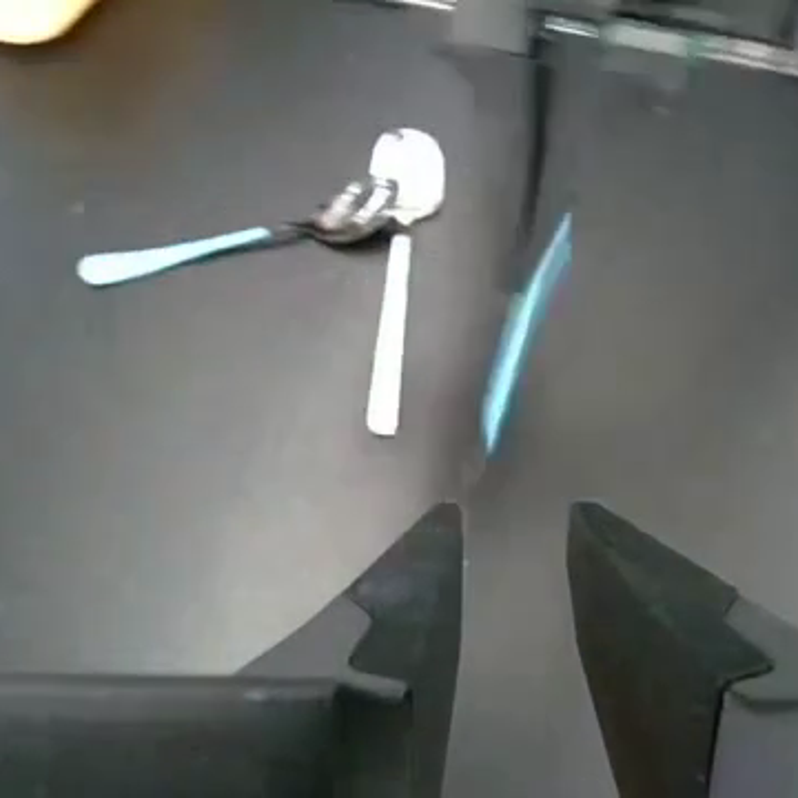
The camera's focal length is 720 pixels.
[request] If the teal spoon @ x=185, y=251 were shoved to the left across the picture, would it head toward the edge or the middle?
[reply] The edge
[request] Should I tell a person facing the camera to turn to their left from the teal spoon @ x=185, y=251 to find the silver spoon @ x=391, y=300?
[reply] Yes
